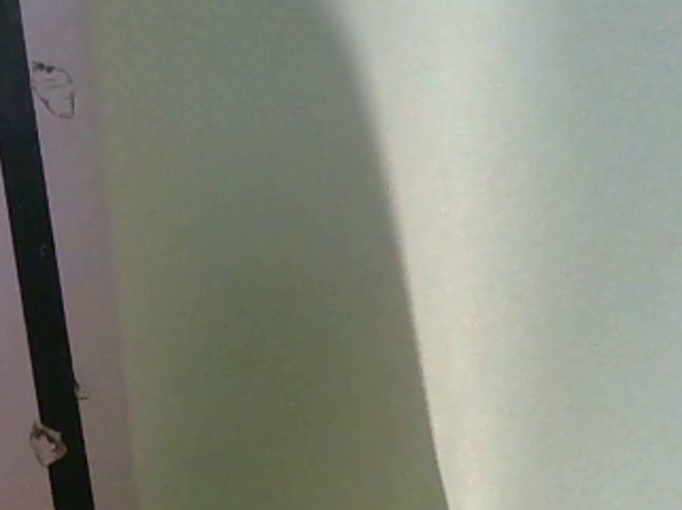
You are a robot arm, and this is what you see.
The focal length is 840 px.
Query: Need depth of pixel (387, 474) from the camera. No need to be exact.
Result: 0.08 m
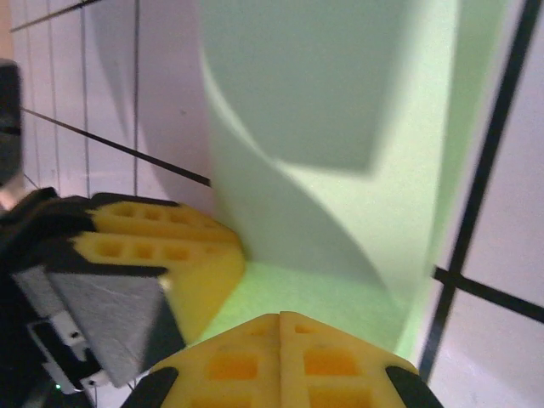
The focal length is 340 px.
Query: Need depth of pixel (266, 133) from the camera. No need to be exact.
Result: 0.13 m
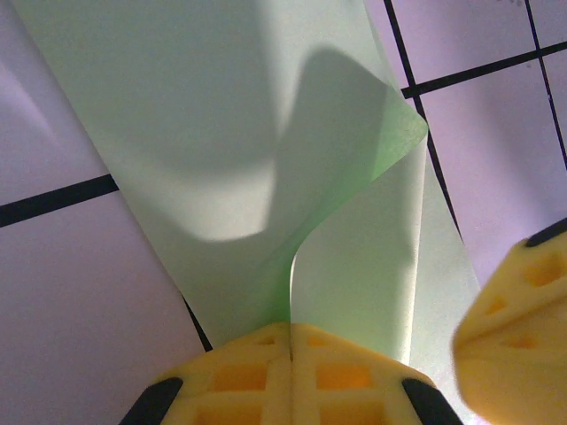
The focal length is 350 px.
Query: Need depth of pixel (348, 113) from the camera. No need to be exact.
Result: 0.11 m
